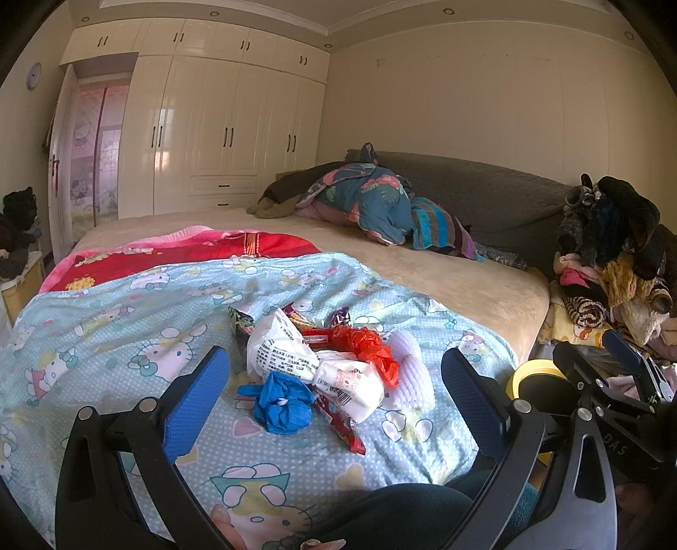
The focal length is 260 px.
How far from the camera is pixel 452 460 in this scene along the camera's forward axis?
0.240 meters

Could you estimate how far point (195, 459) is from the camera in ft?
0.579

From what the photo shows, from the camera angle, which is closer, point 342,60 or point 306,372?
point 306,372

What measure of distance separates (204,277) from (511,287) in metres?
1.051

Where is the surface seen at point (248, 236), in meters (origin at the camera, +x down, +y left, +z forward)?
(-0.134, 0.284, 0.795)

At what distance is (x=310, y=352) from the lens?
266mm

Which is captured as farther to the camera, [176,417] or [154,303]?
[154,303]

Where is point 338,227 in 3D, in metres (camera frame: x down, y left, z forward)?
(-0.301, -0.010, 1.512)

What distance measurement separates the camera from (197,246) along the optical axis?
30.27 inches

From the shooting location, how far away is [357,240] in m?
1.259

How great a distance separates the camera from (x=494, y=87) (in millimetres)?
1349

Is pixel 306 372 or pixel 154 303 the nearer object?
pixel 306 372

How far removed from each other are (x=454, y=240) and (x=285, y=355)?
116.7 centimetres

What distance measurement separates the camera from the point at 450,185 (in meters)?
1.678

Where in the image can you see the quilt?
(106, 339)

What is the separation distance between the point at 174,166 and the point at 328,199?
1.781 m

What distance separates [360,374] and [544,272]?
1584mm

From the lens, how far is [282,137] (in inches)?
106.53
